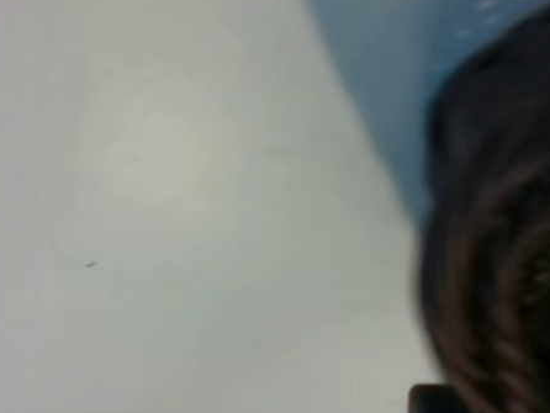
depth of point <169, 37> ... 18.5 centimeters
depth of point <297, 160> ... 21.4 centimeters
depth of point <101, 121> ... 19.4 centimeters
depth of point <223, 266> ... 23.1 centimeters
